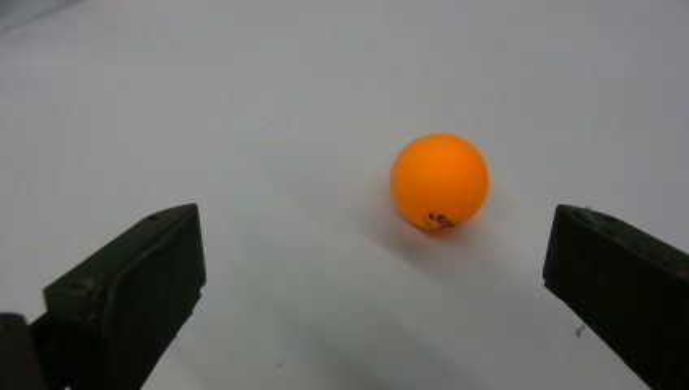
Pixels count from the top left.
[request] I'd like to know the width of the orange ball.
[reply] 1.5 inches.
